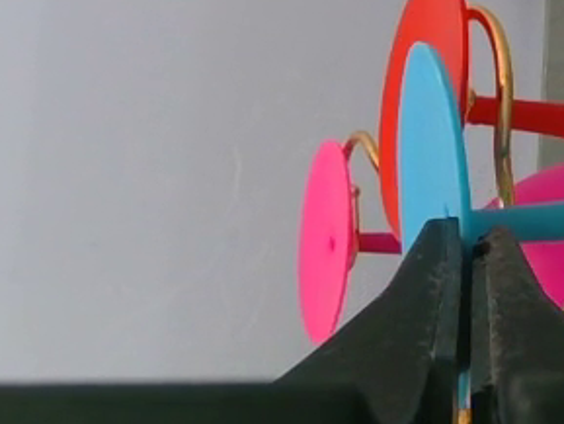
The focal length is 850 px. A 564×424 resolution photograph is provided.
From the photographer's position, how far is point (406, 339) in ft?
0.297

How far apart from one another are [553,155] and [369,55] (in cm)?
22.5

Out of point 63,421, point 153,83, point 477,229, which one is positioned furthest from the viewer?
point 153,83

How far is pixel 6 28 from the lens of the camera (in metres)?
0.832

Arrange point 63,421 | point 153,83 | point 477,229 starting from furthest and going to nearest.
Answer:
point 153,83
point 477,229
point 63,421

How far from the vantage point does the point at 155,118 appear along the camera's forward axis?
33.69 inches

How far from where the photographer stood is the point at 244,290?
87.0cm

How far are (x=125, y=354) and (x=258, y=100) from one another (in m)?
0.270

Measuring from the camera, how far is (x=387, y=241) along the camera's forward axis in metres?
0.309

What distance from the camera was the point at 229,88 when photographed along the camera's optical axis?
2.855ft

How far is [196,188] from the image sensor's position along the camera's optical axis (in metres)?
0.863

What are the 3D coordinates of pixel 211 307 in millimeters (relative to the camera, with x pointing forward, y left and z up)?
(864, 62, -91)

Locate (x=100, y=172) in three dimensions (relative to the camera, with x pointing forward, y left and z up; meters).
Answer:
(0.846, 0.162, 0.039)

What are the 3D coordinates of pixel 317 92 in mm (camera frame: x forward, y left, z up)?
(888, -39, 124)

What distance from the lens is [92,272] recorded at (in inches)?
33.18

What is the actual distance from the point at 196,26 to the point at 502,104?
696mm

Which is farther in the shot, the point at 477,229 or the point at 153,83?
the point at 153,83

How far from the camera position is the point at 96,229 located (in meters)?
0.844

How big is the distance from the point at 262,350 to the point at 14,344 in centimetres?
21.8

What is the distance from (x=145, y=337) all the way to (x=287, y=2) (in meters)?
0.356

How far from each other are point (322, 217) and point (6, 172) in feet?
1.883

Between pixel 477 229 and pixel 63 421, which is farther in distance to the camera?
pixel 477 229
